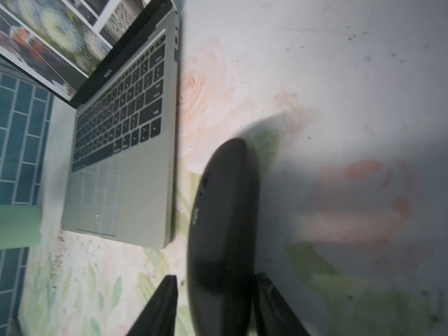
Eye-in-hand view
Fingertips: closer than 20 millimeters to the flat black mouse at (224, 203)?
no
